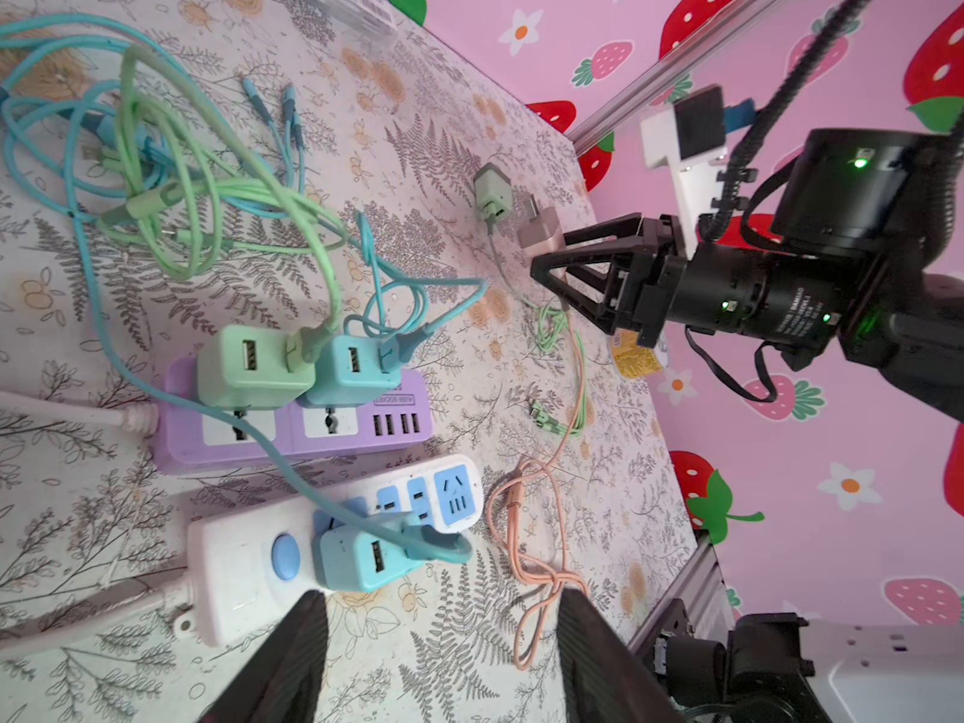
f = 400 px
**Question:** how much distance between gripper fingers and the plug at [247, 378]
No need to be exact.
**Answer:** ~120 mm

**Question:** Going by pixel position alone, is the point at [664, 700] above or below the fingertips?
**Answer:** below

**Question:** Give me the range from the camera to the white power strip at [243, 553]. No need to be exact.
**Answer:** ~190 mm

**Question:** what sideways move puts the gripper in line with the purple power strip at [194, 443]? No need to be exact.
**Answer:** 114 mm left

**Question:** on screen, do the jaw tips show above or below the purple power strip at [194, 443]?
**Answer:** below

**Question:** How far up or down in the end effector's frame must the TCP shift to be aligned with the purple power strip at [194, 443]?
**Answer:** 21 mm down

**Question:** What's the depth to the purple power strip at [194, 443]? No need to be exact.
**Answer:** ~188 mm

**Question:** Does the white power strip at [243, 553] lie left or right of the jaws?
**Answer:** left

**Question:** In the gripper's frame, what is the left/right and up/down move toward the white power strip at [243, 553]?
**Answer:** 93 mm left, then 66 mm down

